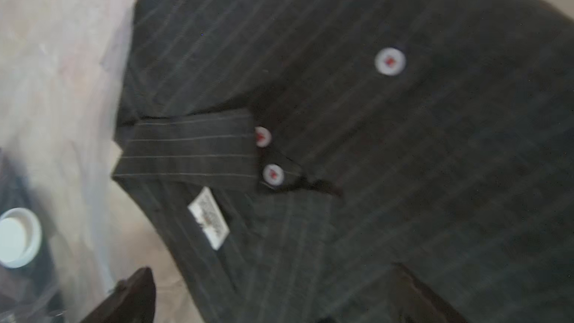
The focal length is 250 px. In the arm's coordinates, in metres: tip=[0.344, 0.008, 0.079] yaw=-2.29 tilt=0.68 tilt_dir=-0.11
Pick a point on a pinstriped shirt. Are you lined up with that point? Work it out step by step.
Pinstriped shirt: pixel (452, 165)
Going straight down, the gripper lands at: (306, 247)
Error right in the image ≈ 0.072 m
Error up in the image ≈ 0.044 m
Image right, in the arm's axes = (cos(yaw), sin(yaw)) = (cos(-2.29), sin(-2.29)) = (-0.659, -0.752)
Image up, in the arm's axes = (-sin(yaw), cos(yaw)) = (0.752, -0.659)
Move = error right · image right + error up · image up = 0.072 · (-0.659, -0.752) + 0.044 · (0.752, -0.659) = (-0.014, -0.083) m
New position = tip + move = (0.344, 0.008) + (-0.014, -0.083) = (0.330, -0.075) m
Distance to move = √((-0.014)² + (-0.083)²) = 0.084 m
Lined up (within 0.02 m)? 0.084 ≥ 0.02, so no
